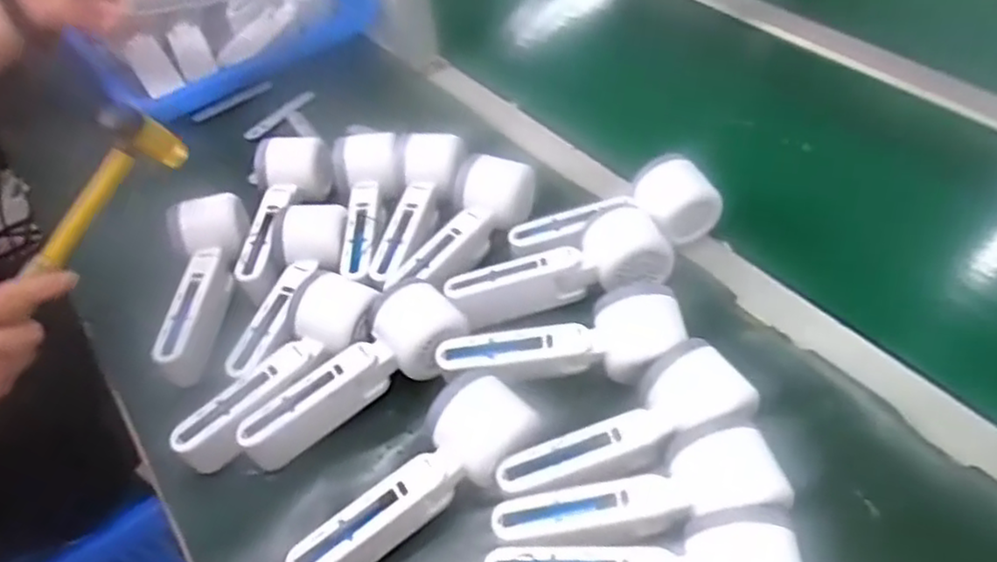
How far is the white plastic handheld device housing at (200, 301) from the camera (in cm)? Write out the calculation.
Edge pixels: (210, 196), (187, 387)
True size ≈ 15.0 cm
Apparent size = √((210 - 187)² + (387 - 196)²) = 192 px
Focal length ≈ 690 px
Distance from the camera = focal length × true size / apparent size = 690 × 15.0 / 192 = 53.9 cm
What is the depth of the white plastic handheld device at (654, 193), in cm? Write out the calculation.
Edge pixels: (514, 255), (697, 167)
True size ≈ 16.1 cm
Apparent size = √((697 - 514)² + (255 - 167)²) = 203 px
Distance from the camera = focal length × true size / apparent size = 690 × 16.1 / 203 = 54.7 cm
